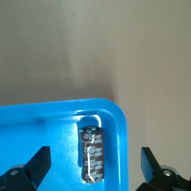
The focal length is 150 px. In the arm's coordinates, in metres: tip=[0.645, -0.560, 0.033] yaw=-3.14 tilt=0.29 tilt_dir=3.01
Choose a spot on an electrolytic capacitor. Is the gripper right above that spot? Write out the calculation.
Electrolytic capacitor: pixel (92, 153)
Where the gripper would land: (93, 151)
Error right in the picture ≈ -0.001 m
Error up in the picture ≈ -0.003 m
Picture right, in the arm's axes = (cos(yaw), sin(yaw)) = (cos(-3.14), sin(-3.14)) = (-1.000, -0.002)
Picture up, in the arm's axes = (-sin(yaw), cos(yaw)) = (0.002, -1.000)
Move = error right × picture right + error up × picture up = -0.001 × (-1.000, -0.002) + (-0.003) × (0.002, -1.000) = (0.001, 0.003) m
New position = tip + move = (0.645, -0.560) + (0.001, 0.003) = (0.646, -0.557) m
Length of the move = √(0.001² + 0.003²) = 0.003 m
Lined up (within 0.02 m)? 0.003 < 0.02, so yes
